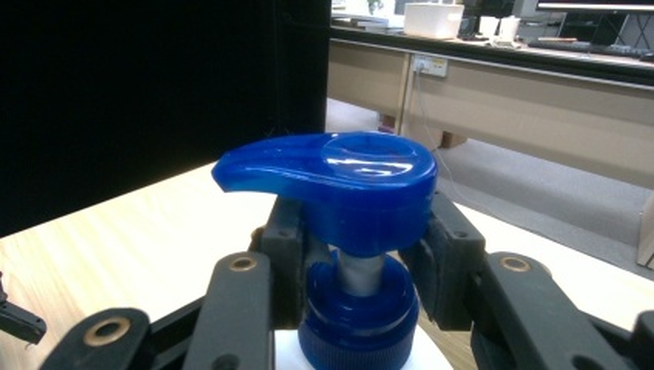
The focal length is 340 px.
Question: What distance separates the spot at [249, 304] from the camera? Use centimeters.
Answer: Its depth is about 5.6 cm.

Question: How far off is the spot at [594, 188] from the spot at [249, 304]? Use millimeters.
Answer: About 2341 mm apart.

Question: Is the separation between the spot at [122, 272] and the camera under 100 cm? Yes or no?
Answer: yes

